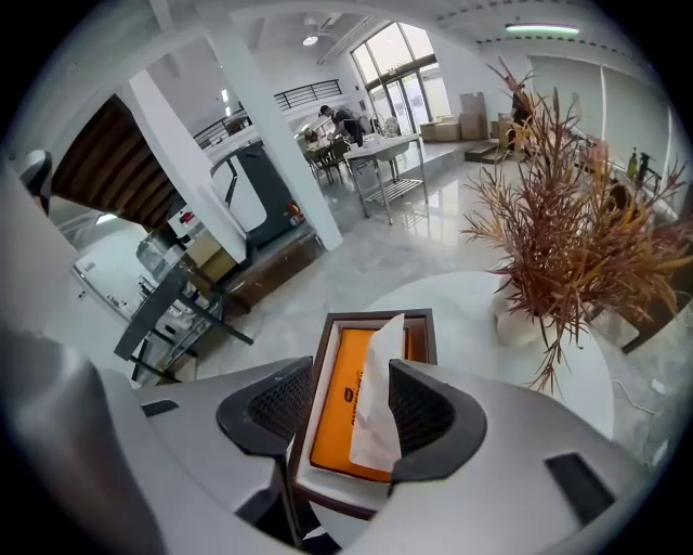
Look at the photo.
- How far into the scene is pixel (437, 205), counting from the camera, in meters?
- 1.637 m.
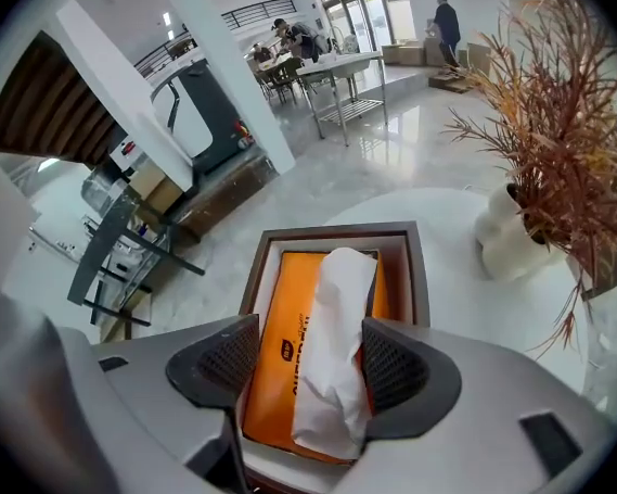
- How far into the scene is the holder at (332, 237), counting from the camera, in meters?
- 0.123 m.
